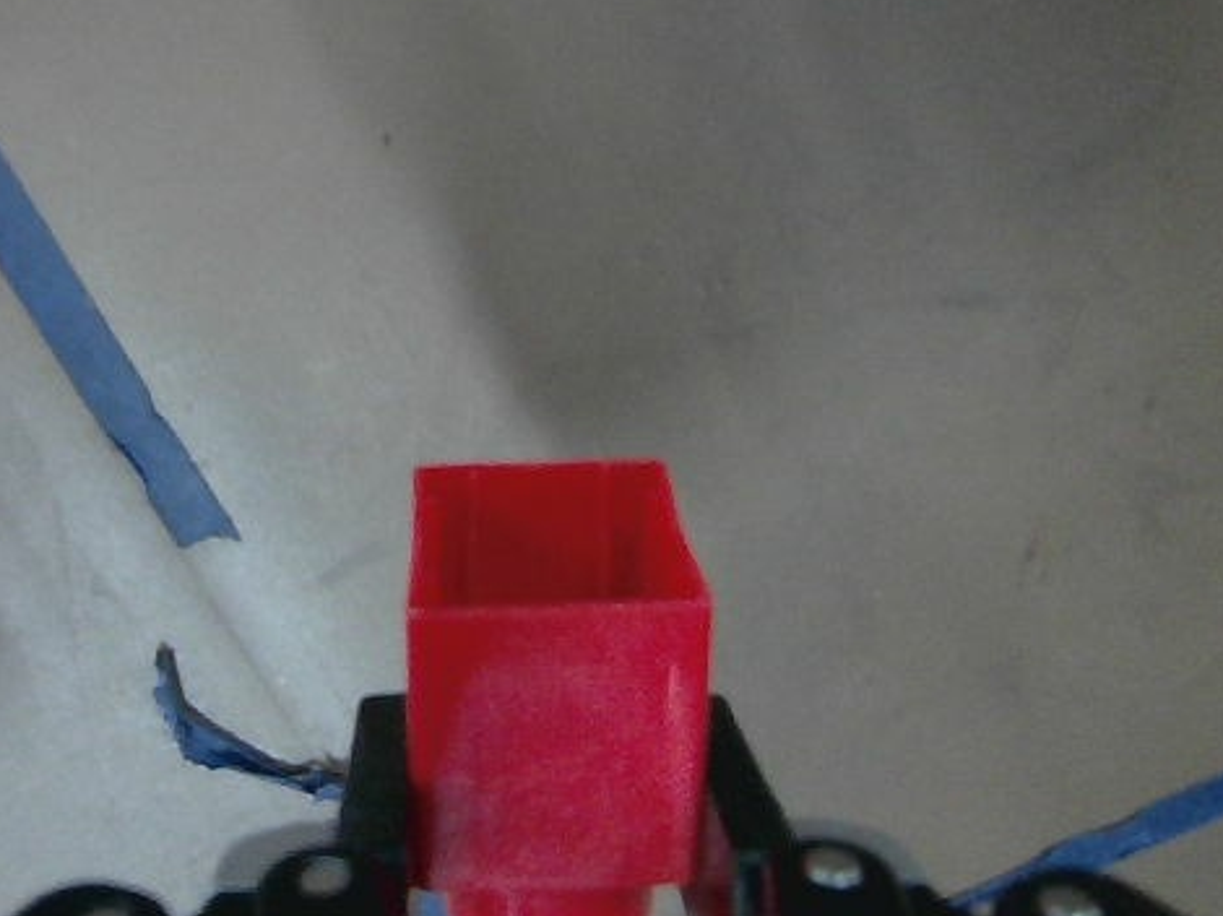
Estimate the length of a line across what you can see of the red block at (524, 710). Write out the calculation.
Actual span ≈ 3.1 cm
Edges: (409, 710), (706, 710)
Span in pixels = 706 - 409 = 297 px
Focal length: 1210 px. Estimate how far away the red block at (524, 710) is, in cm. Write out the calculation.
Distance = focal length × actual span / span in pixels = 1210 × 3.1 / 297 = 12.6 cm
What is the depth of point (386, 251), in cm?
19.0
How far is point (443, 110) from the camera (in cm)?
18.4
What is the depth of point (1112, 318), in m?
0.20
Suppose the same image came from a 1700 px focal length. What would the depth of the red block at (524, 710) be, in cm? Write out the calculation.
Distance = focal length × actual span / span in pixels = 1700 × 3.1 / 297 = 17.7 cm
